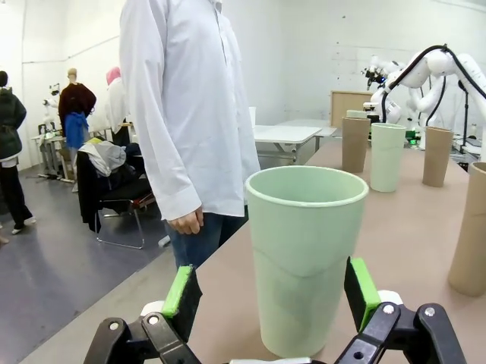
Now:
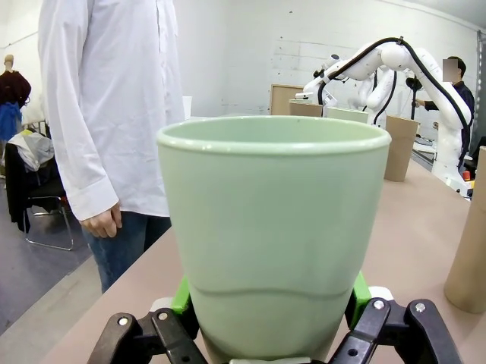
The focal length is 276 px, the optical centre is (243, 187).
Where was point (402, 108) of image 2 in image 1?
[457, 107]
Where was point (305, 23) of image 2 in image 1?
[359, 27]
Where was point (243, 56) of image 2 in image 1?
[301, 62]
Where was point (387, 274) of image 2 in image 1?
[407, 263]
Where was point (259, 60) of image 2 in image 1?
[317, 66]
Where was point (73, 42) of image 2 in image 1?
[156, 75]
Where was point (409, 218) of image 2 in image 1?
[438, 221]
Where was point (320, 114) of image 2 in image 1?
[370, 128]
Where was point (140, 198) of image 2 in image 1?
[218, 201]
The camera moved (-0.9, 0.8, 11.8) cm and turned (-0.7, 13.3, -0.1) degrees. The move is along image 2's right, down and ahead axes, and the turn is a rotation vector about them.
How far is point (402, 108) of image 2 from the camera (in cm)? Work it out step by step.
Match in image 1: (457, 107)
Lens distortion: too large to triangulate
Depth: about 281.0 cm
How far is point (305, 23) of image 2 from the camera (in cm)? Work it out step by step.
Match in image 1: (359, 27)
Lens distortion: too large to triangulate
Depth: about 320.1 cm
